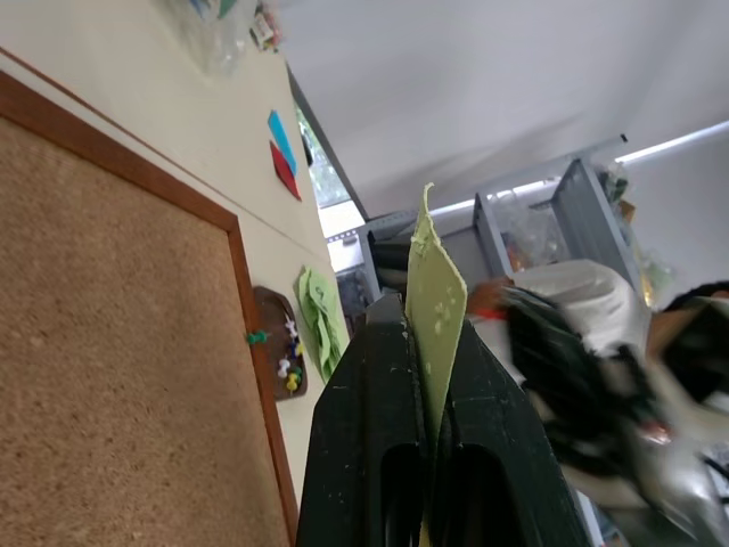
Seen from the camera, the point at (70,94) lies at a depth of 7.9 inches.
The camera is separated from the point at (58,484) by 5.5 inches.
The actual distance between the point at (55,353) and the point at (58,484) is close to 1.6 inches.
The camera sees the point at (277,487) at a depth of 11.2 inches.
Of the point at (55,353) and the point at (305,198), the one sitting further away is the point at (305,198).
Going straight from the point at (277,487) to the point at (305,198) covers 17.2 inches.
